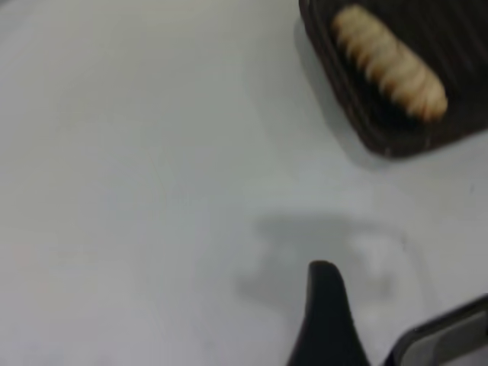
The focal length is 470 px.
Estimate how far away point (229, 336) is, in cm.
51.9
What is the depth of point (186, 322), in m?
0.527
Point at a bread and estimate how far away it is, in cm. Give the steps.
Pixel: (389, 61)
Edge pixels: (335, 15), (443, 114)
Apparent size = √((443 − 335)² + (114 − 15)²) = 147 px
True size ≈ 14.3 cm
Depth = focal length × true size / apparent size = 470 × 14.3 / 147 = 45.7 cm
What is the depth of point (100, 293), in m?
0.543
